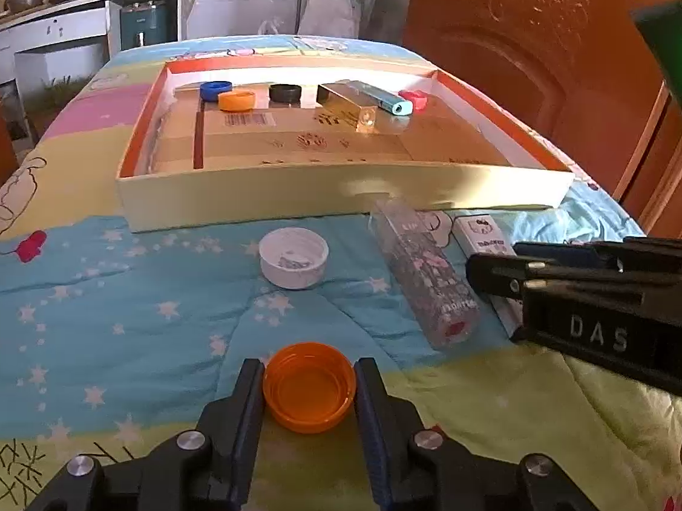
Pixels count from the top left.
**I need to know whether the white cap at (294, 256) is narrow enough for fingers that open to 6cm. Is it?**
Yes

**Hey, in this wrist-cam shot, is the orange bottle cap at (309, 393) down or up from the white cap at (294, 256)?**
down

